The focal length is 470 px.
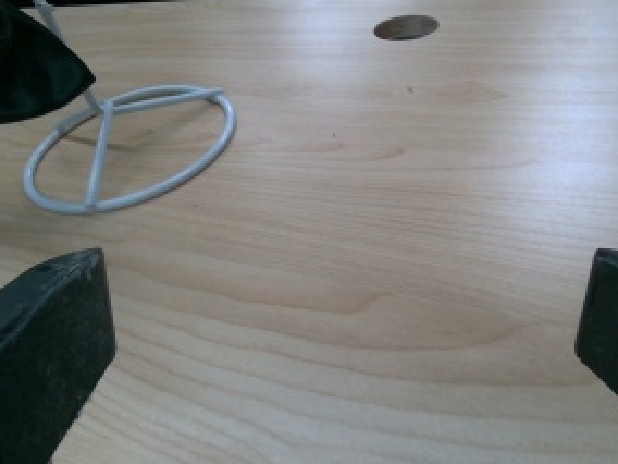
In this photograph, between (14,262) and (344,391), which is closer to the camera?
(344,391)

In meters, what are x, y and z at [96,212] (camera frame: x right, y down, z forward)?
(-0.115, -0.011, 0.255)

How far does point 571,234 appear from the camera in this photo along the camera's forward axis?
0.19 meters

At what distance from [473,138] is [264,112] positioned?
131 millimetres

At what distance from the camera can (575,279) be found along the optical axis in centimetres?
17.7

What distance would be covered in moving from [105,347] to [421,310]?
0.393 ft

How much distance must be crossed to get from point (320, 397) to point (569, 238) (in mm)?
119

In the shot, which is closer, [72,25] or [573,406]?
[573,406]

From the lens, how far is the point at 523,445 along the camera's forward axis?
13.9 cm

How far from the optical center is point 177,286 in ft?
0.68

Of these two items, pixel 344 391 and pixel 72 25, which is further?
pixel 72 25

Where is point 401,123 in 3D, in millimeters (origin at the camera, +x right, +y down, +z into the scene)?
(53, -62, 272)

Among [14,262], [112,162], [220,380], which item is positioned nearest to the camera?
[220,380]

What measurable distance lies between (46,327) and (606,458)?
14.8 cm

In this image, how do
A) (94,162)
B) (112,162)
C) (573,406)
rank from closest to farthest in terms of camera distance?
(573,406) < (94,162) < (112,162)

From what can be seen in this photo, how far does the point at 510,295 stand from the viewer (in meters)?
0.18

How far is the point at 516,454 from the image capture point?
0.14 meters

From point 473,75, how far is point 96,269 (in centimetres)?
27.5

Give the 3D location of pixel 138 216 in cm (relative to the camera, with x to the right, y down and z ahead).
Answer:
(-9.0, -0.8, 24.8)

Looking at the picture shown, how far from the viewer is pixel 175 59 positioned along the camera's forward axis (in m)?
0.40

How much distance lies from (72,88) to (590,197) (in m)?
0.24

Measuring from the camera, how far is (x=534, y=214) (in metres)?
0.20

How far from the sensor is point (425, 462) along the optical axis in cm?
14.0
